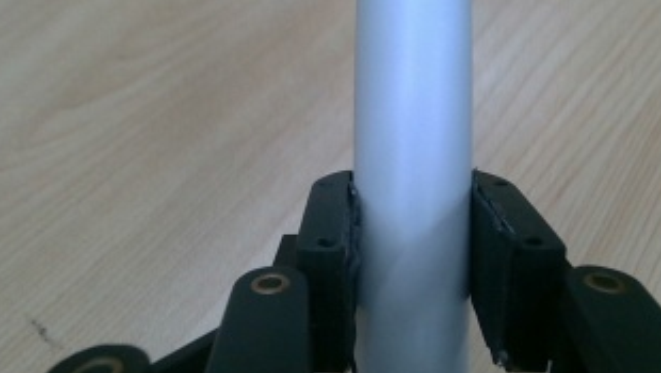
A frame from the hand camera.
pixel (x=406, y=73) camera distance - 85 millimeters.
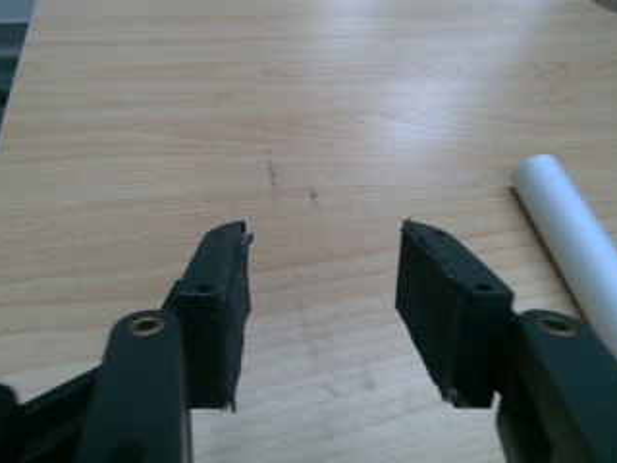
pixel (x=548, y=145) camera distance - 291 millimeters.
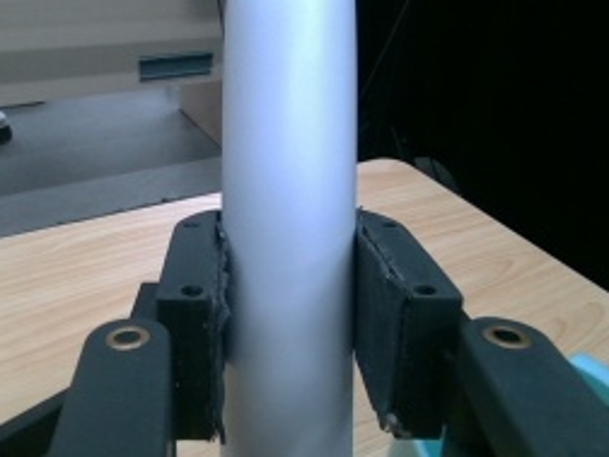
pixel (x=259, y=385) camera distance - 87 millimeters.
